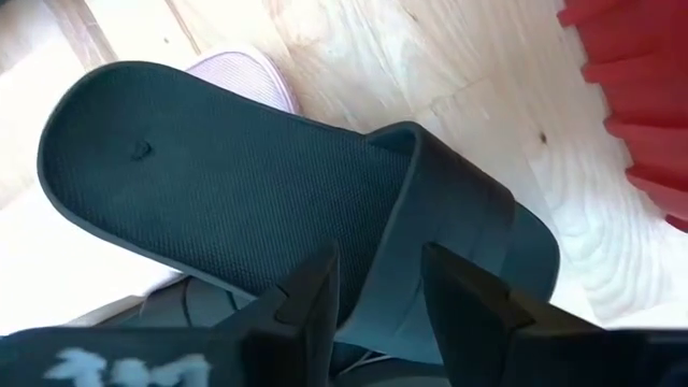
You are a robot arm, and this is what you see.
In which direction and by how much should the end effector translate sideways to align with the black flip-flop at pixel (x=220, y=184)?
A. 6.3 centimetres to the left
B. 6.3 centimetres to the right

A

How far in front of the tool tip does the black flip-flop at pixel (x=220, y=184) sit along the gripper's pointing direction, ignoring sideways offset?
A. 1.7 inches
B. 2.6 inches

A

